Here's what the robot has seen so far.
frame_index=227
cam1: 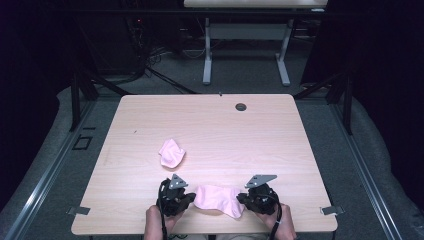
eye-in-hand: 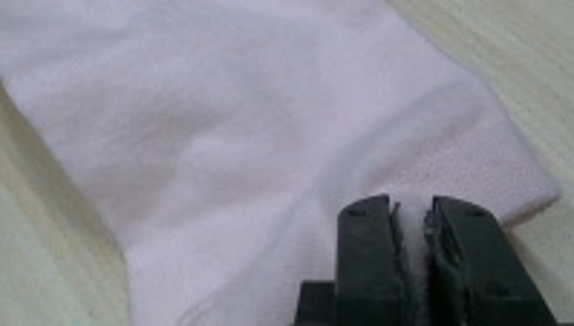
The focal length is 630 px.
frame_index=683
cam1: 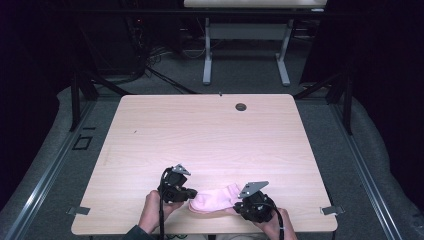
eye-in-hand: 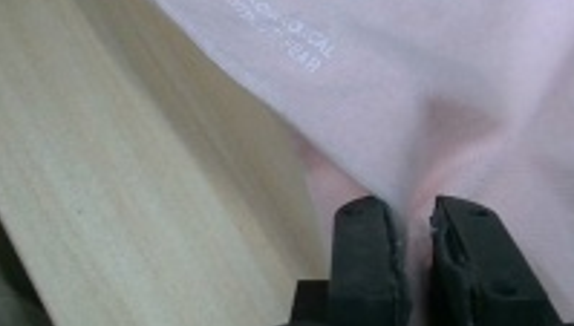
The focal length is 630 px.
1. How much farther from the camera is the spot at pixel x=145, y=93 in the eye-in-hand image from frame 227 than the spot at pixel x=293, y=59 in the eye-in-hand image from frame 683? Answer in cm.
2.2
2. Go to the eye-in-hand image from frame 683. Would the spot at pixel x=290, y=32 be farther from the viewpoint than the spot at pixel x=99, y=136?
no
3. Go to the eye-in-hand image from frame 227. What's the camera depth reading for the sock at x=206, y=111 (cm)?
12.1
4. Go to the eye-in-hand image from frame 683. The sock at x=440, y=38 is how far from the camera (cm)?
11.2
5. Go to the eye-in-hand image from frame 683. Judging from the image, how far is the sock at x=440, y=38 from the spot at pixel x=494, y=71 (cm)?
1.1
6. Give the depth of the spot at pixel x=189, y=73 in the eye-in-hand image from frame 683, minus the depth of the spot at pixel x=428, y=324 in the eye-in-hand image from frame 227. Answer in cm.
6.4
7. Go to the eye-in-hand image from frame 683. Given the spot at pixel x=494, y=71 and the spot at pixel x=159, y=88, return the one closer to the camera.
spot at pixel x=494, y=71
